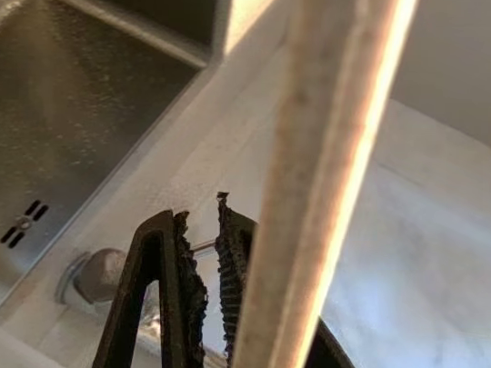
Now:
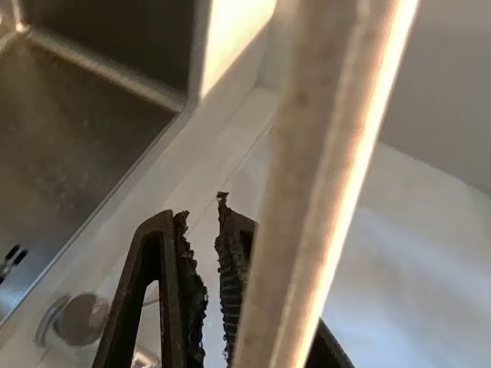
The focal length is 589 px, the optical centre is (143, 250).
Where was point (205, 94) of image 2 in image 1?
[229, 49]
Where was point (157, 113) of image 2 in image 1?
[180, 68]
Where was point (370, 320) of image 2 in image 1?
[392, 284]
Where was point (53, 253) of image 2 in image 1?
[73, 209]
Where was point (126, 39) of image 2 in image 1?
out of view
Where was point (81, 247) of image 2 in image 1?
[101, 204]
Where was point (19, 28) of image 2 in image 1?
out of view
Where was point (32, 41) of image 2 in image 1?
out of view
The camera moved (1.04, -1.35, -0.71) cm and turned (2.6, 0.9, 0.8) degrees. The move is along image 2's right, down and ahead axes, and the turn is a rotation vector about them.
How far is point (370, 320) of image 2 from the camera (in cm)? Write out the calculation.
Match in image 1: (392, 284)
Lens distortion: small
With the camera's turn undone = (392, 284) rotated by (-2.6, -0.9, -0.8) degrees = (383, 307)
Shift in x = 383 - 370 = 13 px
Pixels from centre = 383 - 143 = 240 px
Depth = (focal length × move right - pixels from centre × move ahead) / shift = (589 × 1.04 - 240 × (-0.71)) / 13 = (612.56 - (-170.4)) / 13 = 782.96 / 13 = 60.2 cm
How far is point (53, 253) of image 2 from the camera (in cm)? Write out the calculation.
Match in image 1: (73, 209)
Lens distortion: small
With the camera's turn undone = (73, 209) rotated by (-2.6, -0.9, -0.8) degrees = (63, 237)
Shift in y = 237 - 253 = -16 px
Pixels from centre = 237 - 250 = -13 px
Depth = (focal length × move down - pixels from centre × move ahead) / shift = (589 × (-1.35) - (-13) × (-0.71)) / (-16) = (-795.15 - 9.23) / (-16) = -804.38 / (-16) = 50.3 cm
